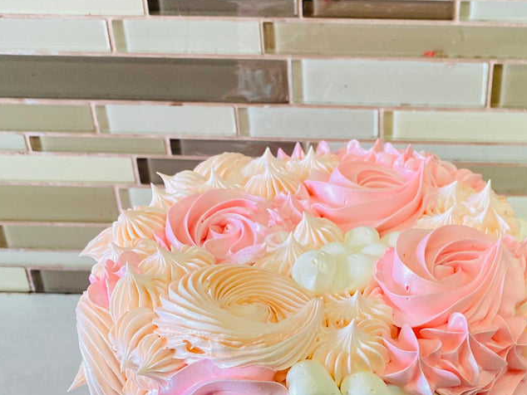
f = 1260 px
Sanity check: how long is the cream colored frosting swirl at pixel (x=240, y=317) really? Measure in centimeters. It measures roughly 6.4 centimeters.
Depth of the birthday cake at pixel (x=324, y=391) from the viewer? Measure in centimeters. The depth is 48.0 centimeters.
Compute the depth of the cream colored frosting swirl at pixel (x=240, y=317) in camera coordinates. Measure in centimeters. The cream colored frosting swirl at pixel (x=240, y=317) sits about 49.3 centimeters away.
